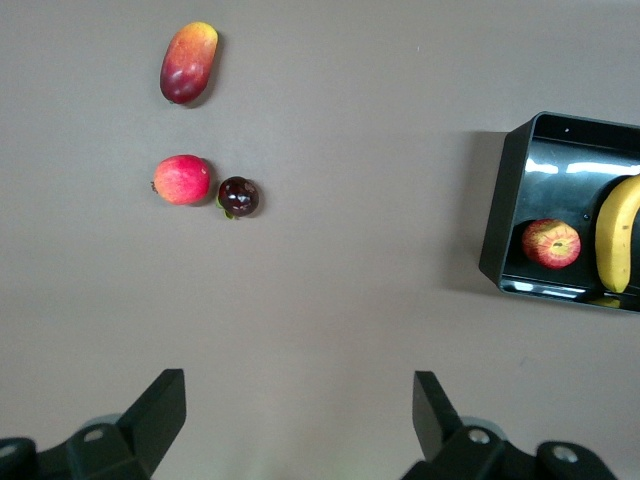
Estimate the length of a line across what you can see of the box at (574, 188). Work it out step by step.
Real span ≈ 27.7 cm
Endpoints: (557, 299), (585, 119)
Span in the image = √((585 - 557)² + (299 - 119)²) = 182 px
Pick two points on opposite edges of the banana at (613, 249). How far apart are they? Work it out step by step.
Real span ≈ 16.3 cm
Endpoints: (608, 288), (622, 181)
Span in the image = √((622 - 608)² + (288 - 181)²) = 108 px
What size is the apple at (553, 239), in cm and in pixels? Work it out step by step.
Real span ≈ 6.8 cm
Endpoints: (541, 264), (562, 221)
Span in the image = √((562 - 541)² + (264 - 221)²) = 48 px
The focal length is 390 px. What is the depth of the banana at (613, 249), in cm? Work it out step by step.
Distance from the camera = focal length × real span / span in the image = 390 × 16.3 / 108 = 58.9 cm
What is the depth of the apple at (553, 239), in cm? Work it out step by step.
Distance from the camera = focal length × real span / span in the image = 390 × 6.8 / 48 = 55.2 cm
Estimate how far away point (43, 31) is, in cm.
59.5
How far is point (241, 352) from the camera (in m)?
0.652
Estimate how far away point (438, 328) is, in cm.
63.6
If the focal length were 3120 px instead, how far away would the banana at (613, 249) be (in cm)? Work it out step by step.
Distance from the camera = focal length × real span / span in the image = 3120 × 16.3 / 108 = 470.9 cm
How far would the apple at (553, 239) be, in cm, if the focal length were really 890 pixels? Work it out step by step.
Distance from the camera = focal length × real span / span in the image = 890 × 6.8 / 48 = 126.1 cm
